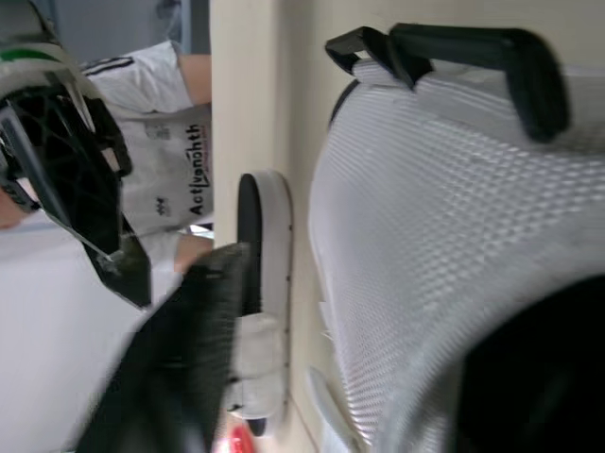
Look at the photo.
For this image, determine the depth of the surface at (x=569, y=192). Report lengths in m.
0.064 meters

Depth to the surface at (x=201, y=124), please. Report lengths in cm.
83.7 centimeters

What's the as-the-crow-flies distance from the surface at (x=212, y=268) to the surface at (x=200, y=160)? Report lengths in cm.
82.1 centimeters

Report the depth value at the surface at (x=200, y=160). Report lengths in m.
0.854 meters

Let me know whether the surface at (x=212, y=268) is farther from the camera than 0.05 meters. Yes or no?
yes

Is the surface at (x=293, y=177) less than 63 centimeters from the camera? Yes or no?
yes

